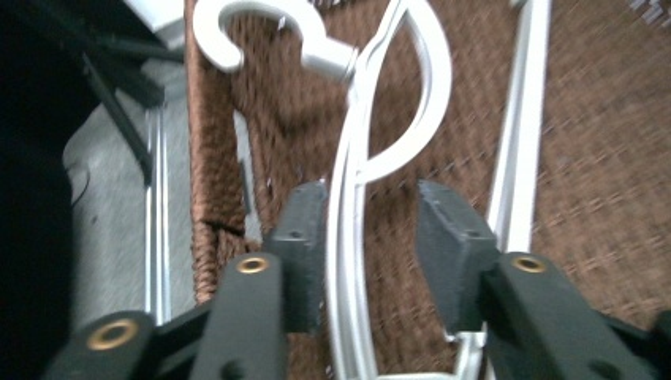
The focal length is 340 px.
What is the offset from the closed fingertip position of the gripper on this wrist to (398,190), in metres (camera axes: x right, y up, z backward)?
(0.031, 0.006, -0.113)

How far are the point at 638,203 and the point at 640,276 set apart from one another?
3.9 centimetres

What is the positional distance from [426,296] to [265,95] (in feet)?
0.563

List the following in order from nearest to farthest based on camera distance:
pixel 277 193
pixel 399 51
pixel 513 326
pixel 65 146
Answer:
1. pixel 513 326
2. pixel 277 193
3. pixel 399 51
4. pixel 65 146

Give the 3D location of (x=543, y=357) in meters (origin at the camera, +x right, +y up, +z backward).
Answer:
(0.030, -0.024, -0.049)

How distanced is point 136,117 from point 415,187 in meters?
1.336

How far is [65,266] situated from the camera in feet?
3.383

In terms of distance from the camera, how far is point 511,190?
0.611 feet

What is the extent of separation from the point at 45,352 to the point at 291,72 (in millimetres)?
1083

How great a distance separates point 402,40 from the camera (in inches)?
10.60

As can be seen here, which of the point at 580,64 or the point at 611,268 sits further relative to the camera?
the point at 580,64

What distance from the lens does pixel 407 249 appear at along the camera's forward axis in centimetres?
21.1

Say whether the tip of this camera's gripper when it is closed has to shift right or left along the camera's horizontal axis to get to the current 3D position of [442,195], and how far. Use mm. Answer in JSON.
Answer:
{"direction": "right", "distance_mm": 20}

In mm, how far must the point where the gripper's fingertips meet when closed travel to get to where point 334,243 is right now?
55

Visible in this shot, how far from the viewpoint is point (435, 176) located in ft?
0.730

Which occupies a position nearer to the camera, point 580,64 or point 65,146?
point 580,64

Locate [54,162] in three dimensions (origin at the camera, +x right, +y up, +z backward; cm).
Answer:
(-92.9, 8.9, -112.1)

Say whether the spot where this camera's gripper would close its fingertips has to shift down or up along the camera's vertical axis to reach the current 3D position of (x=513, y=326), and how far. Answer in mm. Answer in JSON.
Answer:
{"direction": "down", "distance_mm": 17}

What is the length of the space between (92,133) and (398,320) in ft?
4.740

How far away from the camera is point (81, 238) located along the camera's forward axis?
111.8 centimetres

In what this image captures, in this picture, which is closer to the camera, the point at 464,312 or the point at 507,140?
the point at 464,312

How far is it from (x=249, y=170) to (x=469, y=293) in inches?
5.41

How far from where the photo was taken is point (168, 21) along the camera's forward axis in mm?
1293

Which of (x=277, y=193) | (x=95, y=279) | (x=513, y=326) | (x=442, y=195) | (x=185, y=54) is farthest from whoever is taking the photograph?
(x=95, y=279)

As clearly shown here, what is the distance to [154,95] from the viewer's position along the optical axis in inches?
48.42

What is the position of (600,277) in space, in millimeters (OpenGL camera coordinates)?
(135, -45, -174)

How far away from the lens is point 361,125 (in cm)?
17.8
